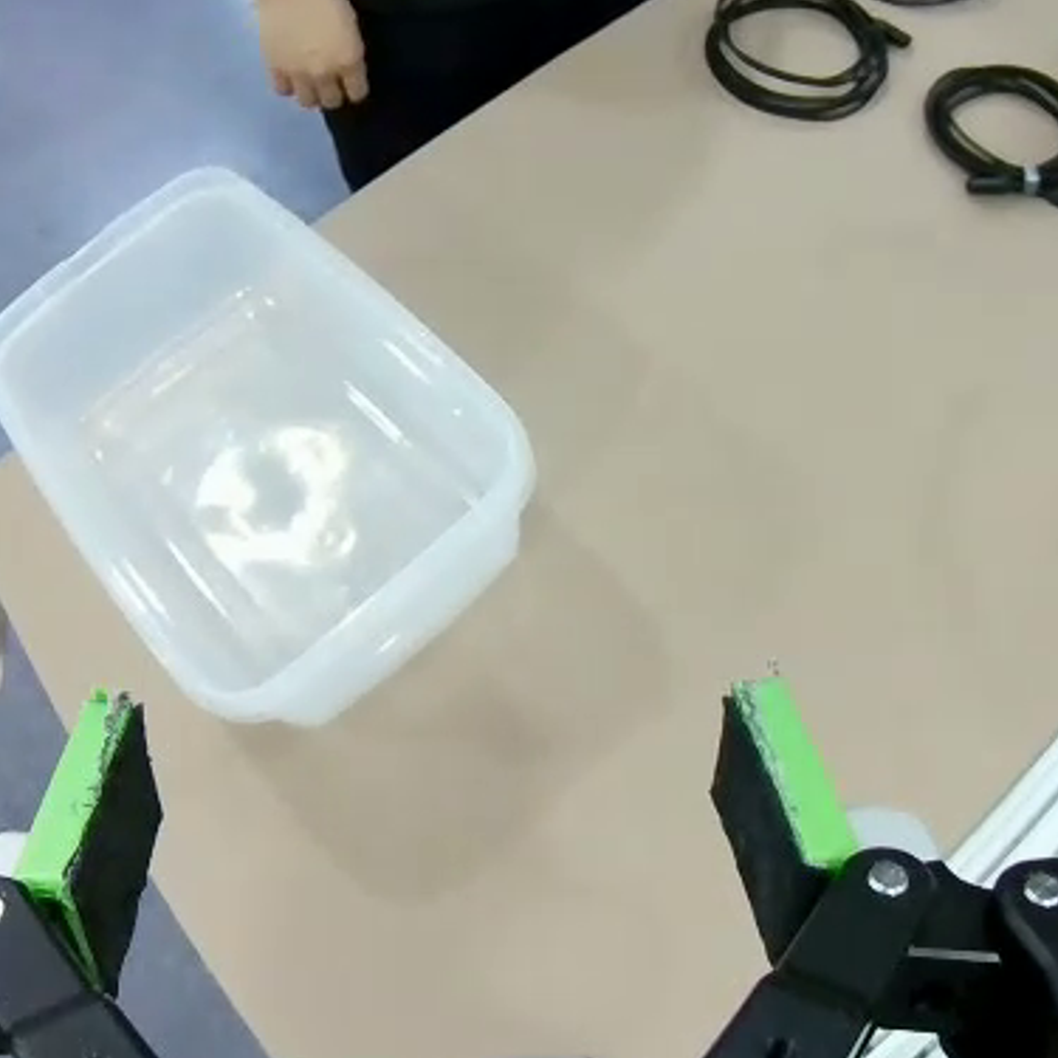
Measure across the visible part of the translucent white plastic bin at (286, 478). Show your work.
True size ≈ 21.2 cm
Edges: (96, 568), (415, 322)
Size in the image = √((415 − 96)² + (568 − 322)²) = 403 px
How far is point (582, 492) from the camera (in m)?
0.600
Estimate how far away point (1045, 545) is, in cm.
51.8
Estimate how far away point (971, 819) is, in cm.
45.8
